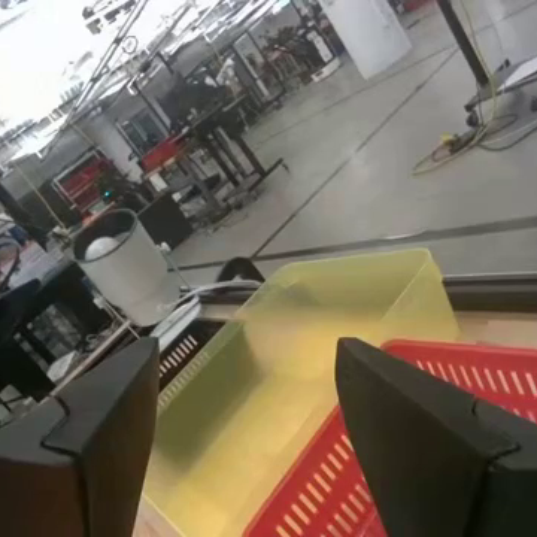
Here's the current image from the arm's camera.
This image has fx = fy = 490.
Question: Quick check: the red bin at (531, 382) or the yellow bin at (322, 343), which is closer to the claw?
Answer: The red bin.

